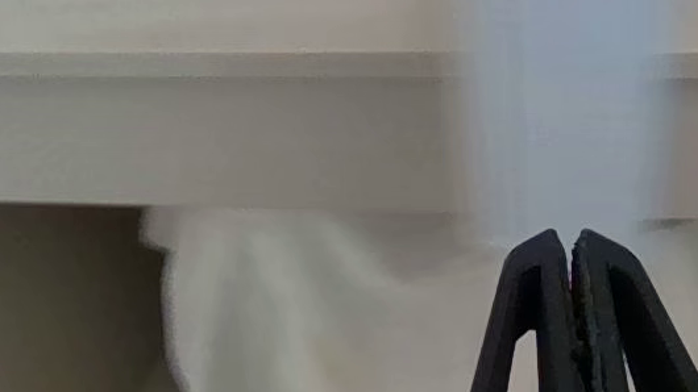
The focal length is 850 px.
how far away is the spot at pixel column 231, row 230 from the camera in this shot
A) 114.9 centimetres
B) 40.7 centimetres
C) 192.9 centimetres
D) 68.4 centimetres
D
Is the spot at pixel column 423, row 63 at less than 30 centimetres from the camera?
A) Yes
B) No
B
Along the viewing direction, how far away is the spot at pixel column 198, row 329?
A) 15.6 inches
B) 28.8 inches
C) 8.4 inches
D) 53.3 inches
B
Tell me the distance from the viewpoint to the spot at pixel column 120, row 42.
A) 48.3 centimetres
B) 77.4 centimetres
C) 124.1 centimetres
A
